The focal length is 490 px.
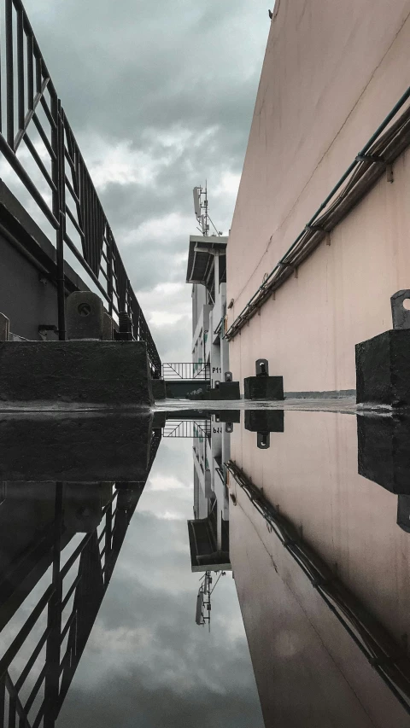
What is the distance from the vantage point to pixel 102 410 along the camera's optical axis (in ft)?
9.89

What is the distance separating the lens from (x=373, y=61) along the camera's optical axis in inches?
193

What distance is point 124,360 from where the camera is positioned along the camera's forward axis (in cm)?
303

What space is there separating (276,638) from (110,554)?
0.22 meters

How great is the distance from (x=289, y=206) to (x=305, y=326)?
8.15ft

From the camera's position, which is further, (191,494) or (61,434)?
(61,434)

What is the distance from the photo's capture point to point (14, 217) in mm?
3398

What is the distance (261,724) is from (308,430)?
6.28 feet

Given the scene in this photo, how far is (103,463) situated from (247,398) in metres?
8.15

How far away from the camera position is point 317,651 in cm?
34

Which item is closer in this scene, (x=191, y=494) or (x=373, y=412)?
(x=191, y=494)

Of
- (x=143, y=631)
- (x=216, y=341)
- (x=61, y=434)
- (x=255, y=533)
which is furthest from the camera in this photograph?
(x=216, y=341)

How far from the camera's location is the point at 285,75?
9008 millimetres

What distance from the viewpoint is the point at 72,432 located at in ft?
6.11

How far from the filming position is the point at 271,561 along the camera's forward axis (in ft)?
1.82

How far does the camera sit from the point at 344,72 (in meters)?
5.79

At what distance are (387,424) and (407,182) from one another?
3091 mm

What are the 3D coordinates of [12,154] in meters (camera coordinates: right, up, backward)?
(-1.12, 1.22, -2.86)

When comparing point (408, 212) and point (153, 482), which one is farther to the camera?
point (408, 212)

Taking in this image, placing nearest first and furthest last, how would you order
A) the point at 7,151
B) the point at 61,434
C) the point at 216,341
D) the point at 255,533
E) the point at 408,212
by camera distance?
the point at 255,533
the point at 61,434
the point at 7,151
the point at 408,212
the point at 216,341

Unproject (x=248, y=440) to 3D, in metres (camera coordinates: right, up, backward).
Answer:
(0.18, -0.31, -1.99)

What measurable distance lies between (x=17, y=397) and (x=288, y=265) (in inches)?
249

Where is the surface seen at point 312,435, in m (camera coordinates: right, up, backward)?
(0.42, -0.28, -1.92)
